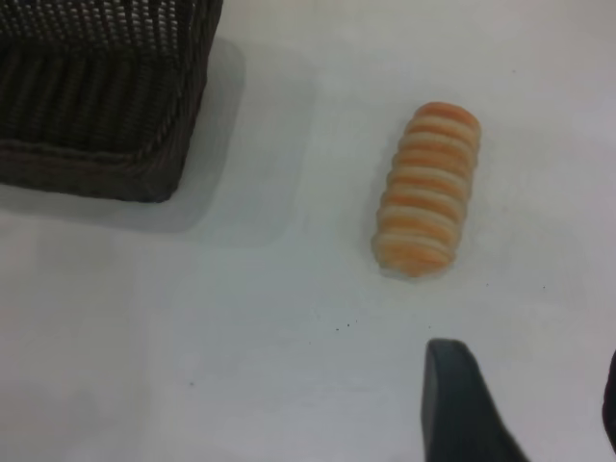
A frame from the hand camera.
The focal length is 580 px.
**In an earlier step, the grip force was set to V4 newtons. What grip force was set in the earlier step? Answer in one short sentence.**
The grip force was set to V4 newtons.

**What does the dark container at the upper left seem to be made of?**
It seems to be made of a dark woven material, such as wicker or plastic.

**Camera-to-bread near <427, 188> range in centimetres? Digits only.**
43.7

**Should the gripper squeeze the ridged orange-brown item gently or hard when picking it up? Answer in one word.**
Gently

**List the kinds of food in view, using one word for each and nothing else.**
Bread

